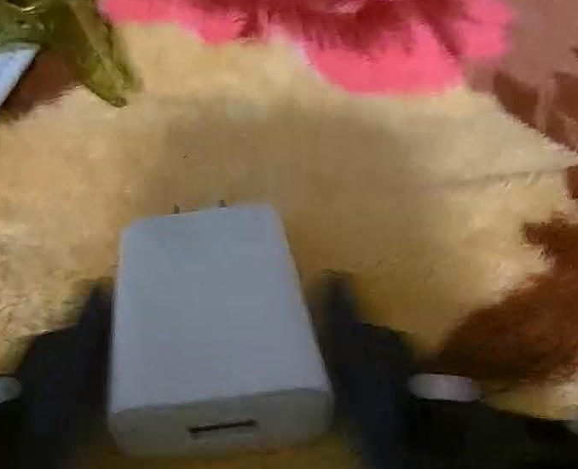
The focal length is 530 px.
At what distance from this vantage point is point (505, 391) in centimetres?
10.2

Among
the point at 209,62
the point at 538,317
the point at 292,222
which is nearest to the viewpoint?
the point at 538,317

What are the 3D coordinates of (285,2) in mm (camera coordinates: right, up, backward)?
(0, 106, -225)

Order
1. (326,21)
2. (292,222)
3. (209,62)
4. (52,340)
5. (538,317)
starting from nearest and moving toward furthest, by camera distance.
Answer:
1. (52,340)
2. (538,317)
3. (292,222)
4. (209,62)
5. (326,21)

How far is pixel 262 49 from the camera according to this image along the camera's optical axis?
0.204 metres

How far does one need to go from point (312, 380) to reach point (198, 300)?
1.10 inches

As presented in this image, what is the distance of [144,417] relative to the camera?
0.273 feet

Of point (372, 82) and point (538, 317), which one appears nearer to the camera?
point (538, 317)

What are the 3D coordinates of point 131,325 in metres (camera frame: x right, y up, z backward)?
(-0.029, -0.018, -0.094)

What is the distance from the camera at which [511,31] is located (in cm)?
24.0

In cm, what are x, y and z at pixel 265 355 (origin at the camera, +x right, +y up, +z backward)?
(-0.4, -2.1, -9.0)

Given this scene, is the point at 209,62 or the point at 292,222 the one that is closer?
the point at 292,222

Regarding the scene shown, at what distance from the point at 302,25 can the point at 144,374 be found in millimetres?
177

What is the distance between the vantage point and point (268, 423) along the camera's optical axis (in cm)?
9.0

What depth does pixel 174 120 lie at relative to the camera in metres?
0.175

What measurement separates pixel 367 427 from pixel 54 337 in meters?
0.058

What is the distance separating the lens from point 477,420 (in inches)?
2.99

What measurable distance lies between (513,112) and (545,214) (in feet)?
0.252

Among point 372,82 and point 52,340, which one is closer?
point 52,340

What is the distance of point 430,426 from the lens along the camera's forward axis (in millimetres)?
76

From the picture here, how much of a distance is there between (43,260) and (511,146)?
0.164m

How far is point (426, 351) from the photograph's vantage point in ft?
0.365

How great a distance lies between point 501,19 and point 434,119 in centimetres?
10.1
